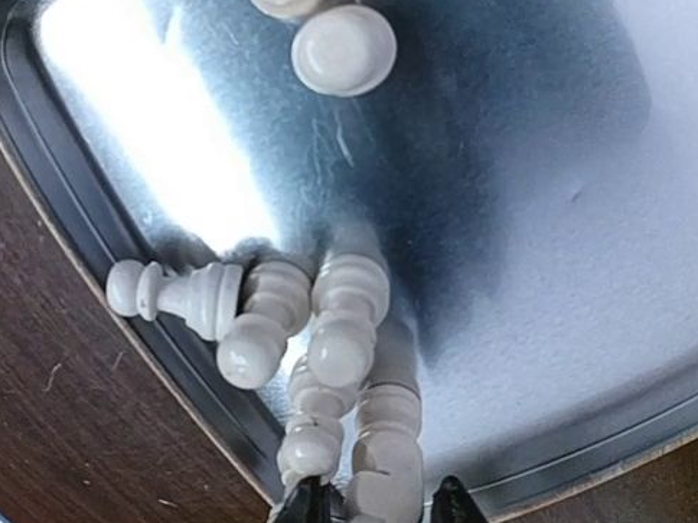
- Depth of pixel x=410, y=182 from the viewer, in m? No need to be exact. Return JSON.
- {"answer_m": 0.09}
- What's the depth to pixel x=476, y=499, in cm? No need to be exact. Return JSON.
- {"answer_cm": 12}
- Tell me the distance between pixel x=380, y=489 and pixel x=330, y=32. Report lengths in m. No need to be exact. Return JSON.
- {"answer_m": 0.08}
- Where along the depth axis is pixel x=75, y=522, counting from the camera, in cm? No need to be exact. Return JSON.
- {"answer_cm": 16}
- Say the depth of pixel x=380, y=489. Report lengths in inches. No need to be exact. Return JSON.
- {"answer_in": 3}
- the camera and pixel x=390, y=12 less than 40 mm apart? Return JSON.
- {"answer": false}
